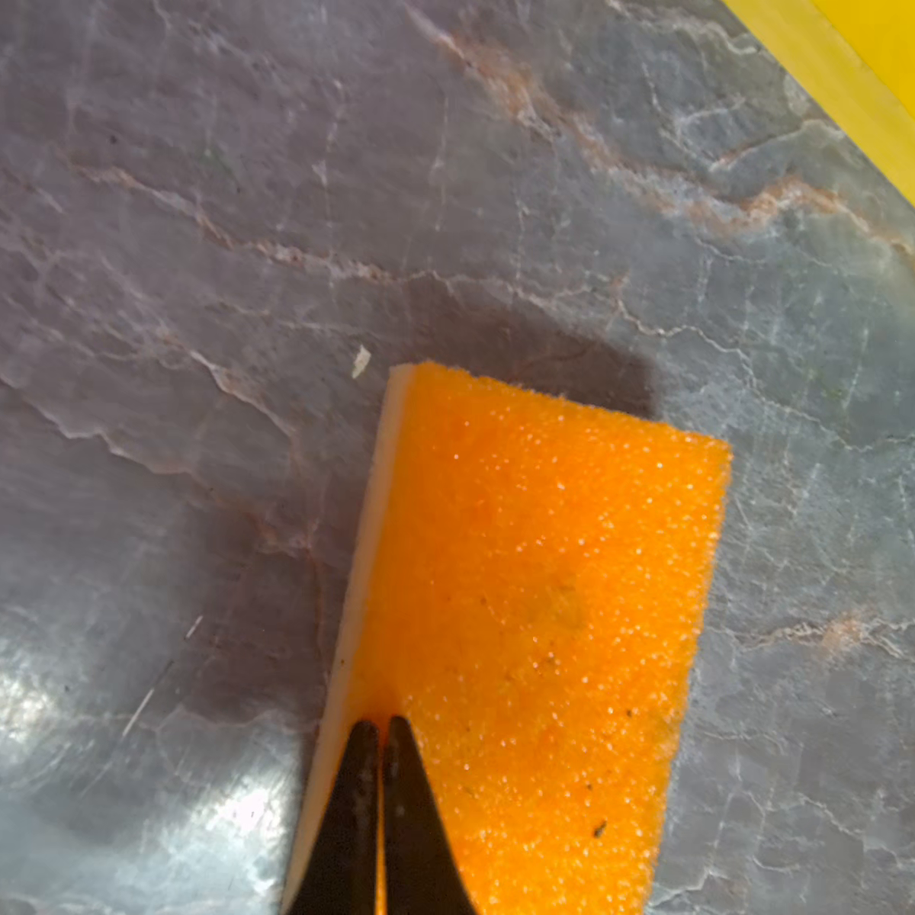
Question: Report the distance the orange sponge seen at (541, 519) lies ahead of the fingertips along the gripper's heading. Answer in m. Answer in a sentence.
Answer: Looking down the gripper's axis, the fingertips are behind the orange sponge seen at (541, 519) by 0.016m.

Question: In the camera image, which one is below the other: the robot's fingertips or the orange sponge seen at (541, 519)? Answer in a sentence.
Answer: The robot's fingertips appear below the orange sponge seen at (541, 519) in the camera image.

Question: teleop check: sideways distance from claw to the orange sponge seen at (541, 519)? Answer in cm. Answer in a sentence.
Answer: For the fingers to line up with the orange sponge seen at (541, 519), the hand should shift 2.9cm to the right.

